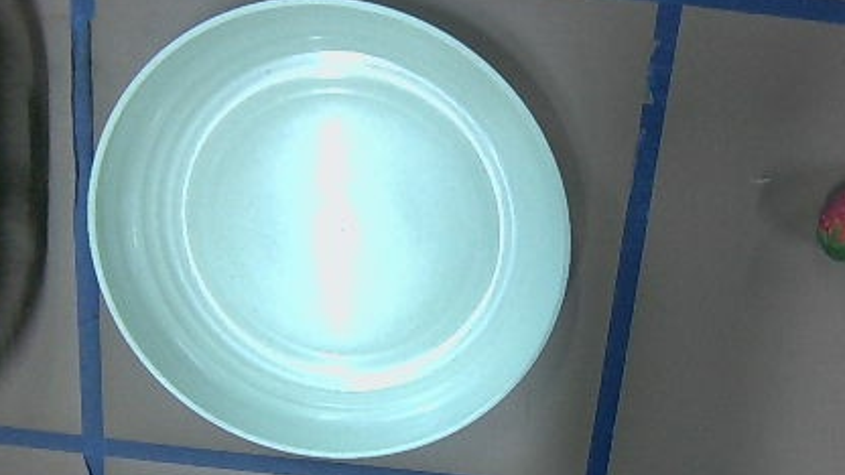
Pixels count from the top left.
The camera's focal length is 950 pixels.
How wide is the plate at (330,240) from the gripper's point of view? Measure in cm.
19.6 cm
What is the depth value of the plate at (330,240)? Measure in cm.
40.8 cm
